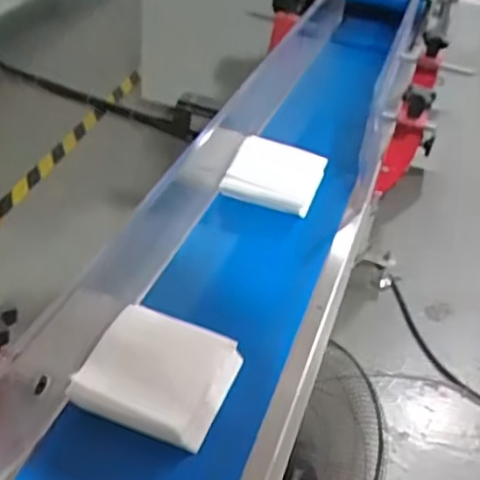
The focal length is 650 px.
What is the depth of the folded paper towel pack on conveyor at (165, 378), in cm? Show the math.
Edge pixels: (93, 348), (224, 401)
Real size ≈ 11.6 cm
Size in the image = √((224 - 93)² + (401 - 348)²) = 141 px
Distance from the camera = focal length × real size / size in the image = 650 × 11.6 / 141 = 53.5 cm
